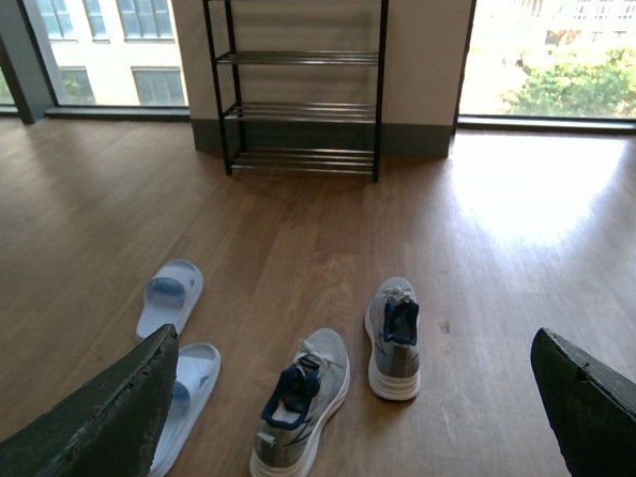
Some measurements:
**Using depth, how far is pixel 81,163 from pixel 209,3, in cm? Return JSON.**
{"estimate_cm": 72}

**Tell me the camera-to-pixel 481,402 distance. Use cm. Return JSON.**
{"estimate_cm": 68}

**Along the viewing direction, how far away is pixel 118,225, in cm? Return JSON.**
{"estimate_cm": 116}

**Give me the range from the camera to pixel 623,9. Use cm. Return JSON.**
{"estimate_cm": 161}

